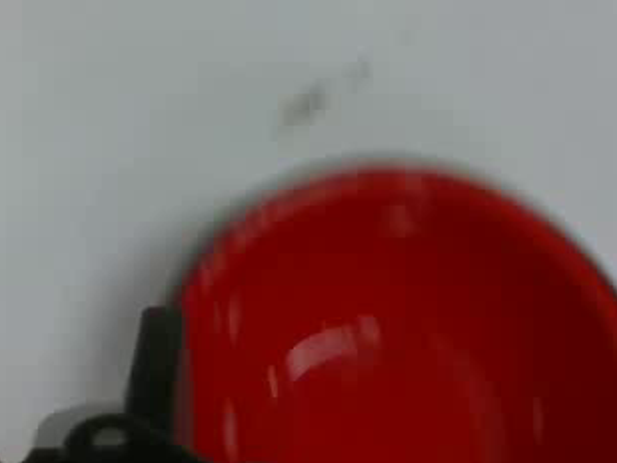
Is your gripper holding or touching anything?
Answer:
The black finger in view appears to be right against the rim of a red bowl, but I can't tell whether it is gripping it.
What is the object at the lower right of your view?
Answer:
A shiny red bowl
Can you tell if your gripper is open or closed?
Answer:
No, only one black part of the gripper is clearly visible, so I can't tell whether it is open or closed.
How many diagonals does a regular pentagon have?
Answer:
A regular pentagon has five diagonals.
Give the 3D distance separating the spot at (392, 88) and the bowl at (416, 350).
Answer:
10 cm.
